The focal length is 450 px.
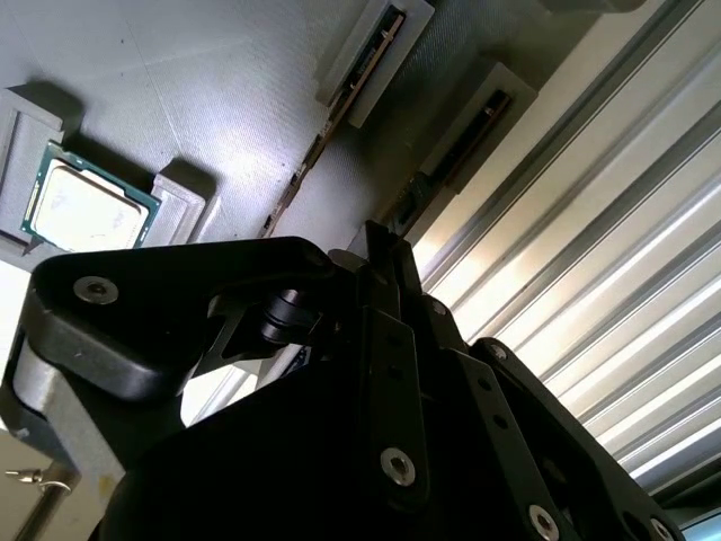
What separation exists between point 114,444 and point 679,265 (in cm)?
20.5

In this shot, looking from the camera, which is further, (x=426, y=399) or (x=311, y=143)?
(x=311, y=143)

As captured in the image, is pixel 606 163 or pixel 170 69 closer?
pixel 170 69

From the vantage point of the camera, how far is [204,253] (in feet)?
0.312

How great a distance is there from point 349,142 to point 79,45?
8.7cm

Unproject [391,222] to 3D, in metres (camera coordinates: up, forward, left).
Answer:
(0.017, 0.164, -0.012)

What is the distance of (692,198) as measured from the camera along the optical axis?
166 millimetres

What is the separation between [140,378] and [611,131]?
16.1 cm

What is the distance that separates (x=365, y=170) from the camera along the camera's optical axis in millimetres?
154

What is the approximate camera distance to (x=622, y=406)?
22.2 centimetres

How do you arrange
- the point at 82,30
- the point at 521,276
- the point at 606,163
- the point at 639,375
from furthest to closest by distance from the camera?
the point at 639,375 → the point at 521,276 → the point at 606,163 → the point at 82,30

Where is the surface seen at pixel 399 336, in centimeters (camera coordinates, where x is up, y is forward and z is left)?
(-1.4, 9.2, -0.8)

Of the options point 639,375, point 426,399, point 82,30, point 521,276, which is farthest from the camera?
point 639,375

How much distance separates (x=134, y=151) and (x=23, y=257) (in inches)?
2.63

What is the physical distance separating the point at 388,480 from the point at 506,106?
103 mm

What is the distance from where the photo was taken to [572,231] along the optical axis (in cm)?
17.2

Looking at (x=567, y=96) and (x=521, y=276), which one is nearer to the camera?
(x=567, y=96)

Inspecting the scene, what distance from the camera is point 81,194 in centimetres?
14.5

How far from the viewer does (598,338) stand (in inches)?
7.87

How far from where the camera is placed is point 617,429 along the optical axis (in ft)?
0.759

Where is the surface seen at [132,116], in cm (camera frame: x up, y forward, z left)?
(5.0, 14.4, 7.4)

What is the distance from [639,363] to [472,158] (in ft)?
0.484

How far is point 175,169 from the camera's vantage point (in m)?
0.148
